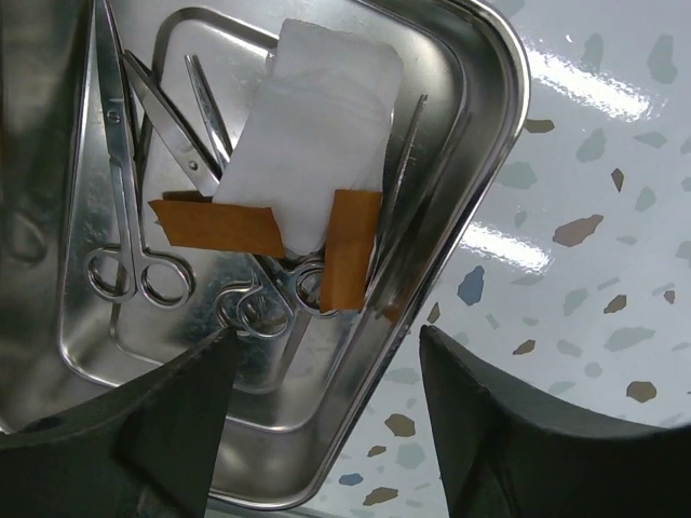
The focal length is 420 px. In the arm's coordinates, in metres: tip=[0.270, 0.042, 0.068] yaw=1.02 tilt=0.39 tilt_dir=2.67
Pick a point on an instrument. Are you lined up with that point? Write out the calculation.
Instrument: at (133, 256)
Where the gripper would land: (335, 279)
Offset right in the image ≈ -0.098 m
Offset up in the image ≈ 0.002 m
Image right, in the arm's axes = (cos(yaw), sin(yaw)) = (cos(1.02), sin(1.02)) = (0.523, 0.852)
Image up, in the arm's axes = (-sin(yaw), cos(yaw)) = (-0.852, 0.523)
Move = offset right × image right + offset up × image up = -0.098 × (0.523, 0.852) + 0.002 × (-0.852, 0.523) = (-0.053, -0.082) m
Target = tip + move = (0.270, 0.042) + (-0.053, -0.082) = (0.217, -0.040) m
Length of the move = √((-0.053)² + (-0.082)²) = 0.098 m
Lined up (within 0.02 m)? 0.098 ≥ 0.02, so no
